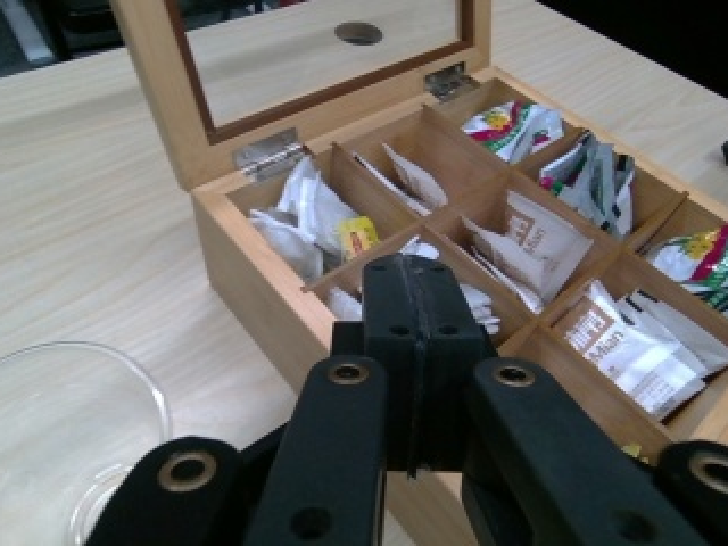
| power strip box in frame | False |
| pixel of the wooden tea box | (242, 283) |
